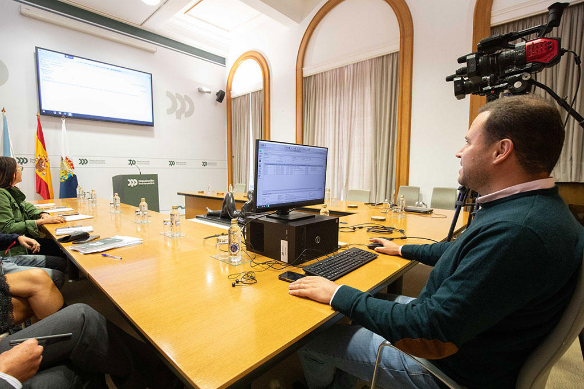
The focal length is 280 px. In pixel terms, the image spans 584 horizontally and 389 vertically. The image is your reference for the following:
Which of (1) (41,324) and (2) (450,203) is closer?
(1) (41,324)

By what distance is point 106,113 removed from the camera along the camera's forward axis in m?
5.33

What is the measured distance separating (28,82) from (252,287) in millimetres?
5881

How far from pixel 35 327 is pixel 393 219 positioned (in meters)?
2.22

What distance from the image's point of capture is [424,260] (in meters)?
1.26

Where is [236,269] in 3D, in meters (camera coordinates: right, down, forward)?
(-0.24, 0.32, 1.20)

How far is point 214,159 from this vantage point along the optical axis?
7.20 meters

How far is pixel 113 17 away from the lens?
17.4 feet

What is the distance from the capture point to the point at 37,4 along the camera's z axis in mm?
4590

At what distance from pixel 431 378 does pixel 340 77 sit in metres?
5.02

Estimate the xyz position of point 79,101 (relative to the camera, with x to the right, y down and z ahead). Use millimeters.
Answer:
(-3798, -1672, 4996)

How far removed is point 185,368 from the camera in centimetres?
59

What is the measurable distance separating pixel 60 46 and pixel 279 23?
4.00 m

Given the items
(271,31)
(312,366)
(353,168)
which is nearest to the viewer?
(312,366)

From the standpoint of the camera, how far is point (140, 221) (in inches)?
89.8

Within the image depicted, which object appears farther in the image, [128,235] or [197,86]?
[197,86]

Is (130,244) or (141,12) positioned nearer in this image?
(130,244)

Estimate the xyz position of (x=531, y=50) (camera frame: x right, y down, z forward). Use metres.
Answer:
(1.37, -0.82, 1.60)

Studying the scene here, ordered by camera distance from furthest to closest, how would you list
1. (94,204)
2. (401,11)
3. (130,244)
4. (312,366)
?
1. (401,11)
2. (94,204)
3. (130,244)
4. (312,366)

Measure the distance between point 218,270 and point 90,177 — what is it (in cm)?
536

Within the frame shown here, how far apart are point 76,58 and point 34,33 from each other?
60 centimetres

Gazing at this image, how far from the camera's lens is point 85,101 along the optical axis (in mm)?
5066

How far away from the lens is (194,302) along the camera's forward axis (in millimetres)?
888
